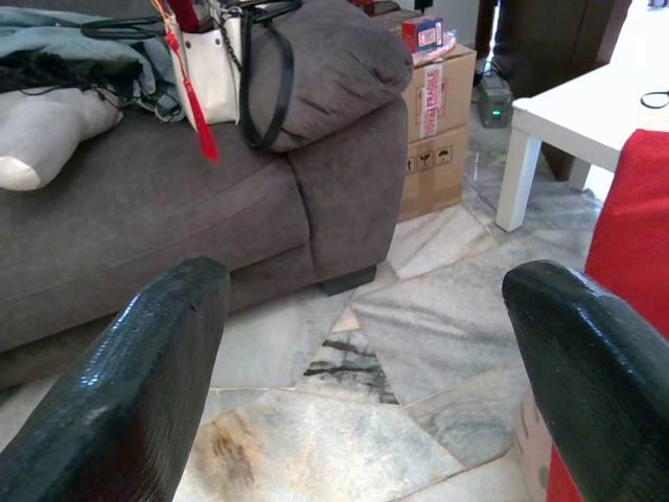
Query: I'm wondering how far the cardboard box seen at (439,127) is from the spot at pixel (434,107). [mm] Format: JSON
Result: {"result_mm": 54}
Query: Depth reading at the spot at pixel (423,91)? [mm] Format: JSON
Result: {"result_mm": 942}
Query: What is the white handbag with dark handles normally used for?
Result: It is normally used for carrying personal belongings.
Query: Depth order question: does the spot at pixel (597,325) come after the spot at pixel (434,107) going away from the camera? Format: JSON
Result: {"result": false}
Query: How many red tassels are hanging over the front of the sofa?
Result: There is one red tassel hanging there.
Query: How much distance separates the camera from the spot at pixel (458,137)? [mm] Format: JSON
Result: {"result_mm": 1045}
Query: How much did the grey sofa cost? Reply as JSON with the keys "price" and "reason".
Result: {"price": null, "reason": "The photo doesn't show what the sofa cost."}
